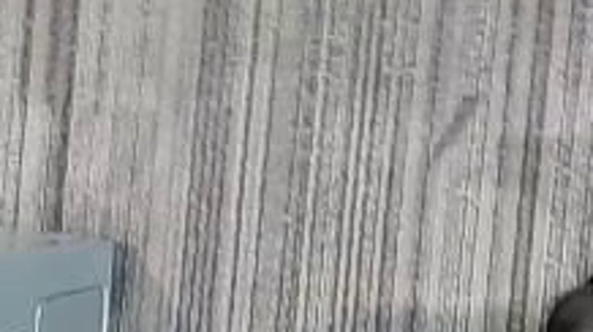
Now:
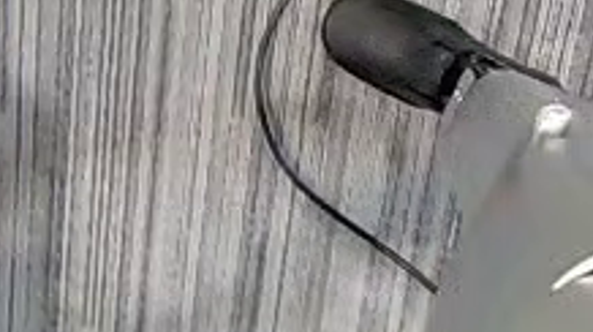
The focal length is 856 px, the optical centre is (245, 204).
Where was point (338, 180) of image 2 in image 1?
out of view
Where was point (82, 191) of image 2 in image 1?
out of view
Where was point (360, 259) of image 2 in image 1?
out of view
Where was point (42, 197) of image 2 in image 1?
out of view
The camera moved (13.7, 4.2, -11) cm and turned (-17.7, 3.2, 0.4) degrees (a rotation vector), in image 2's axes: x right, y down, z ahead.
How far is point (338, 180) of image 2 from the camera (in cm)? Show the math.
In image 1: out of view, so can't triangulate
Depth by eye ≈ 64.8 cm
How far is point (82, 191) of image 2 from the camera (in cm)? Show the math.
In image 1: out of view, so can't triangulate
Depth by eye ≈ 70.7 cm
